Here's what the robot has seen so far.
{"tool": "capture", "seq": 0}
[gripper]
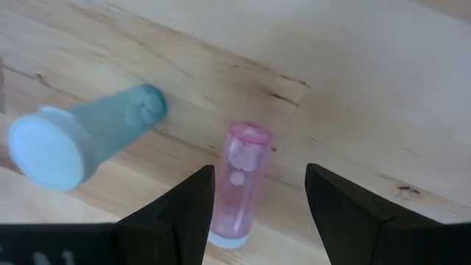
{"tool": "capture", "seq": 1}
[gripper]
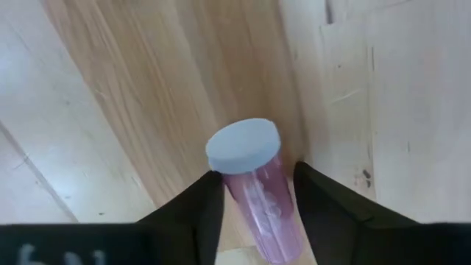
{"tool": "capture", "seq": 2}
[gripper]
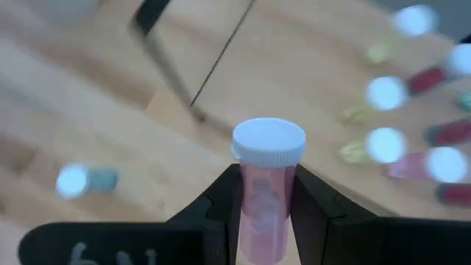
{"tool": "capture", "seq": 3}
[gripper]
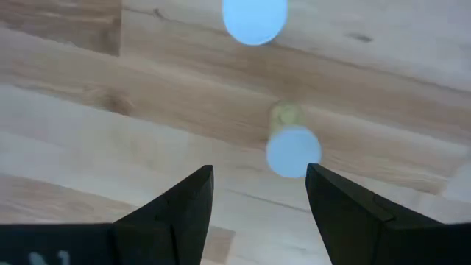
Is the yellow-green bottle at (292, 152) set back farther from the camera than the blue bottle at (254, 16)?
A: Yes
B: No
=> A
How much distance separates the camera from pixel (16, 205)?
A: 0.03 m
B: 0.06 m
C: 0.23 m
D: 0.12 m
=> C
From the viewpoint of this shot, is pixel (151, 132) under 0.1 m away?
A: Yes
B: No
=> B
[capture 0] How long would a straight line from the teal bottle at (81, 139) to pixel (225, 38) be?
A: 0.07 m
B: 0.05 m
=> A
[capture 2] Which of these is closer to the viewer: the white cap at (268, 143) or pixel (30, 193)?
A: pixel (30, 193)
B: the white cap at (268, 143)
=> B
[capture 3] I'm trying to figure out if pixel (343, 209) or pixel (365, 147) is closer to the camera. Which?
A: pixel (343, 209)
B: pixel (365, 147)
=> A
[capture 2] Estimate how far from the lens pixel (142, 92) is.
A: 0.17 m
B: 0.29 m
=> B
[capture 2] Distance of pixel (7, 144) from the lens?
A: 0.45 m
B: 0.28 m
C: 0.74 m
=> B
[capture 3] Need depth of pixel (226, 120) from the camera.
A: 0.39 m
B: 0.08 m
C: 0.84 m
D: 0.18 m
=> D
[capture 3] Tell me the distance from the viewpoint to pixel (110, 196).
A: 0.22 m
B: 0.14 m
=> A
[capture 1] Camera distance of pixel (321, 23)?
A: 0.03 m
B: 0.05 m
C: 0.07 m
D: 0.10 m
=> C
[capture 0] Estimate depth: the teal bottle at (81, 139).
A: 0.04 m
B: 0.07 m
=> B
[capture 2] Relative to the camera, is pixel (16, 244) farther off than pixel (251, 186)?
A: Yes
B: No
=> B
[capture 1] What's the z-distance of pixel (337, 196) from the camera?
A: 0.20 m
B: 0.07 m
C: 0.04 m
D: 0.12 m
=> B
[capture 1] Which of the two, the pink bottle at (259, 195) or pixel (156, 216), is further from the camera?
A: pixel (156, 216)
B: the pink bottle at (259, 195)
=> B
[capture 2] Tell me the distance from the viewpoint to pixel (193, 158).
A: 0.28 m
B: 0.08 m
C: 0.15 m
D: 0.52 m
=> A
